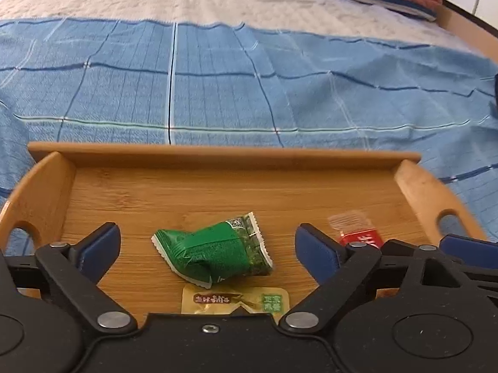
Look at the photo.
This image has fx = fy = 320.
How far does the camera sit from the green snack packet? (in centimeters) ~18 centimeters.
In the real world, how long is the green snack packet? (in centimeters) ~6 centimeters.
